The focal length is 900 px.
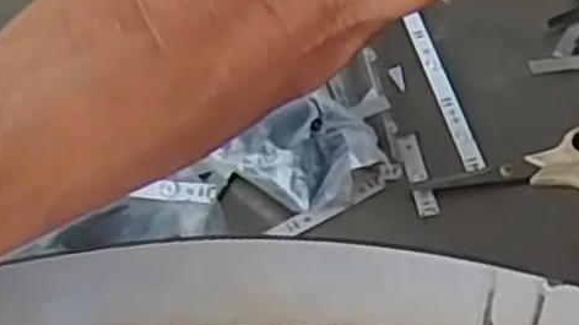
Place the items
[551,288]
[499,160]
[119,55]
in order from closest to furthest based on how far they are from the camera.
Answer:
[119,55]
[551,288]
[499,160]

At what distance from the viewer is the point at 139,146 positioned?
31.0 centimetres

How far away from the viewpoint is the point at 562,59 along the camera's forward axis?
2.359 ft

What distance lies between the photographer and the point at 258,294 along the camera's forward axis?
18.41 inches

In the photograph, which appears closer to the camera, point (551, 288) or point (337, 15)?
point (337, 15)

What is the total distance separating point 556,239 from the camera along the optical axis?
0.606m

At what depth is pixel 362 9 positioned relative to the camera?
30.6 centimetres

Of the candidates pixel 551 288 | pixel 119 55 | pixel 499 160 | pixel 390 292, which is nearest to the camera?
pixel 119 55

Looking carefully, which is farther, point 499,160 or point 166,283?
point 499,160

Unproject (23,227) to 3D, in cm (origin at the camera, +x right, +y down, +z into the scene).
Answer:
(-8.9, 2.1, 31.5)

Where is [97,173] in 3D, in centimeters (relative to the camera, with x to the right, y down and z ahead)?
(-6.4, 0.3, 31.1)

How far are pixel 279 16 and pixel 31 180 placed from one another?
9.7 centimetres

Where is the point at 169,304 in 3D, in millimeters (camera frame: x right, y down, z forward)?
(-60, 72, 471)

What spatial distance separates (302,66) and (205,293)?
0.609 feet

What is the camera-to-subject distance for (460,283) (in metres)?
0.428

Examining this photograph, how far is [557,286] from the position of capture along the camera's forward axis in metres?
0.406

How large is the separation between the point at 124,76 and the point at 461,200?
1.258 feet

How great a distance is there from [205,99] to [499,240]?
0.358m

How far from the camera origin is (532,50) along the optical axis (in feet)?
2.380

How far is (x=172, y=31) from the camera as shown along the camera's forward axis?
0.961 feet

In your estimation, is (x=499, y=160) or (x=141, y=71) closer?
(x=141, y=71)

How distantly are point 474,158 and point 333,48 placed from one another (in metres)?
0.358

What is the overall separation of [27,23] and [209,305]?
0.217 m
